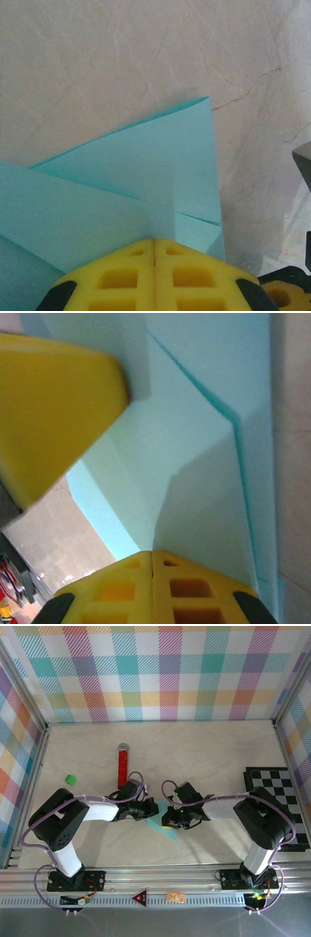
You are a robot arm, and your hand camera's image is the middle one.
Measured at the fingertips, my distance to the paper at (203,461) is 4.9 cm.
